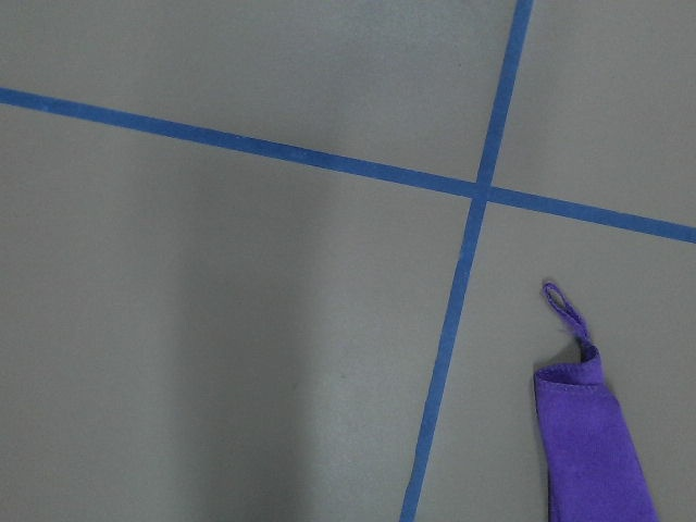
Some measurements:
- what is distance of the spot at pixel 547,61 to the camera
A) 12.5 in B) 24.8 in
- A
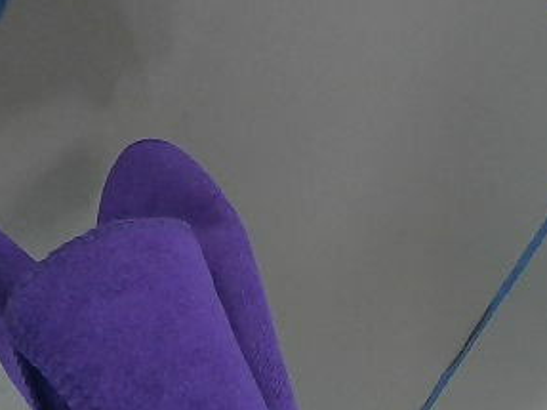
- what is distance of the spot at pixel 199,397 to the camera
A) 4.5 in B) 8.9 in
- B
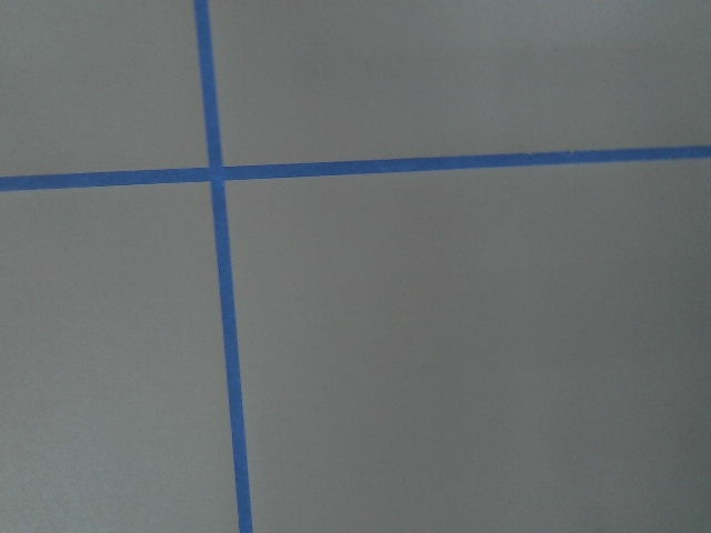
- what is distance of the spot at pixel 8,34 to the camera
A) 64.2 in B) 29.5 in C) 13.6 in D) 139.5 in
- C
